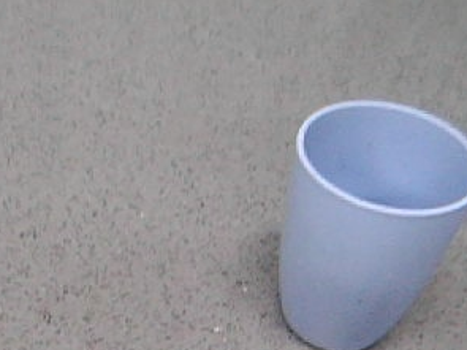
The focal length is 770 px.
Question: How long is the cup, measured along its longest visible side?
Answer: 117 millimetres.

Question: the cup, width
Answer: 69 millimetres.

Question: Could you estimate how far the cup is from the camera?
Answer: 376 millimetres.

